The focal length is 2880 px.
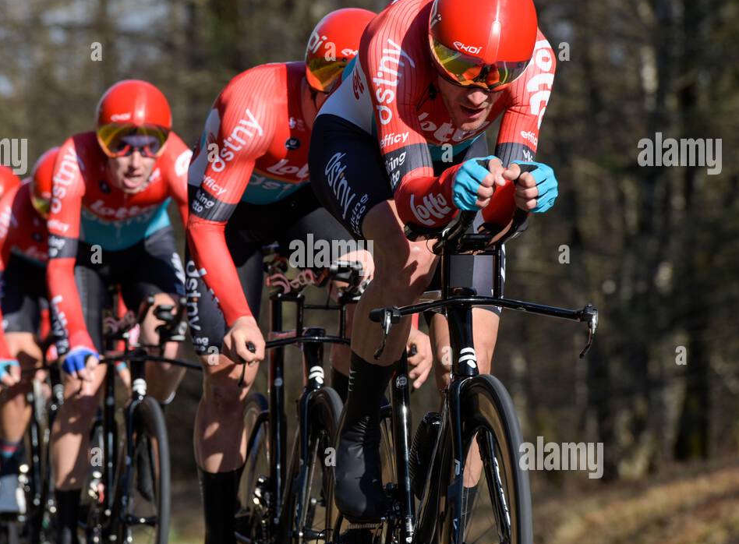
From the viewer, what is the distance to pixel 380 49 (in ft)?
29.0

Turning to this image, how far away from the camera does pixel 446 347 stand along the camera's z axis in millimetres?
9503

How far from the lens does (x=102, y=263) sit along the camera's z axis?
1493 centimetres

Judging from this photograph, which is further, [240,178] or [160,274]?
[160,274]

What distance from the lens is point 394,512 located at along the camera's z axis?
895 centimetres

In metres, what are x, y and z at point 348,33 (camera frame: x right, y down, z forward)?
(-0.08, -0.88, 10.61)

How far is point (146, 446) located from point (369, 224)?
4396 millimetres

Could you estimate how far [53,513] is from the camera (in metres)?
15.1

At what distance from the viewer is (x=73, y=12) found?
4731cm

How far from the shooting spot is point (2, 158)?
153ft

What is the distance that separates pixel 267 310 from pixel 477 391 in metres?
24.4

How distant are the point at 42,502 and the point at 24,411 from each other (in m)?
1.29

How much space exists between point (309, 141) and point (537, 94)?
93.9 inches

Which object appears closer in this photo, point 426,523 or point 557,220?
point 426,523

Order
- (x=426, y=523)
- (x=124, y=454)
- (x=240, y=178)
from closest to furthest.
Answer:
(x=426, y=523), (x=240, y=178), (x=124, y=454)

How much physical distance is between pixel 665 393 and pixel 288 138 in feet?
80.0

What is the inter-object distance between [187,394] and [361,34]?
3003 centimetres

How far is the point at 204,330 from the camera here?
1169cm

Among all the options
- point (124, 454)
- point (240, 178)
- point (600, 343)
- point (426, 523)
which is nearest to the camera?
point (426, 523)

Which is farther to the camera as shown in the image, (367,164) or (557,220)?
(557,220)

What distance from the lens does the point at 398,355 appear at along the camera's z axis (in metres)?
9.27

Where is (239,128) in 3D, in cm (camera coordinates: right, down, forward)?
(-50, -55, 1105)

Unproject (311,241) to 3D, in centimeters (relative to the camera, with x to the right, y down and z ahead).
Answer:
(-24, -12, 1177)
